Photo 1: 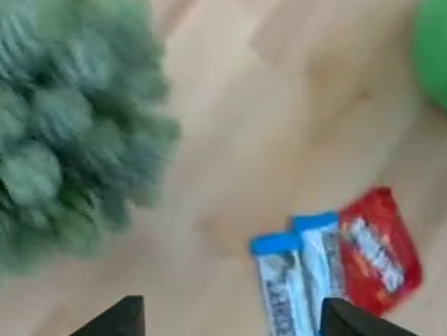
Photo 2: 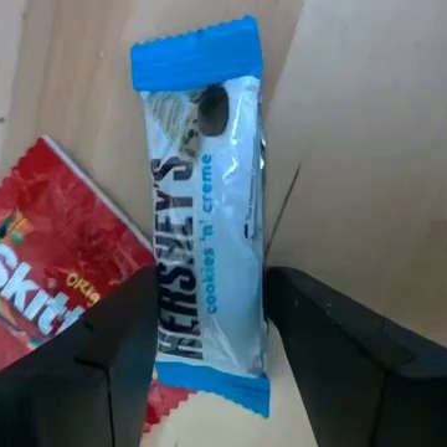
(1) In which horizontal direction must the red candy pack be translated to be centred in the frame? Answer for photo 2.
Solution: right
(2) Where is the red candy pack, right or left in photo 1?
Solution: right
